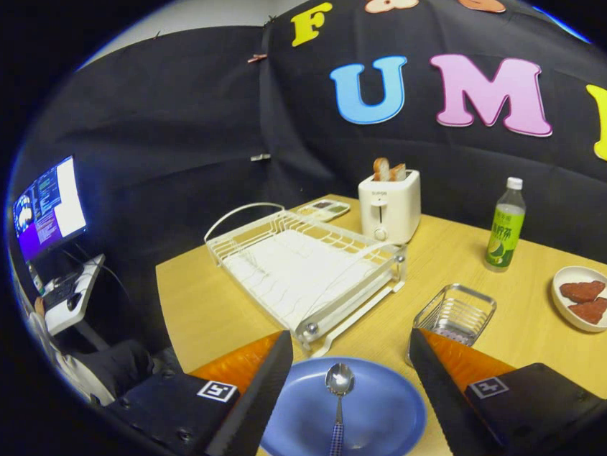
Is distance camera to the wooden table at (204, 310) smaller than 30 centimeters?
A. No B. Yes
A.
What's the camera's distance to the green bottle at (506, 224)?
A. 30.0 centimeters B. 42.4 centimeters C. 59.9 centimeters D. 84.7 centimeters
A.
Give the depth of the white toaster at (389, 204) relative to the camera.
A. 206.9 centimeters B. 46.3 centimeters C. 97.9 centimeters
B.
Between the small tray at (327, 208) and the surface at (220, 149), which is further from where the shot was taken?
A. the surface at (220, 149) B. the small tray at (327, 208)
A.
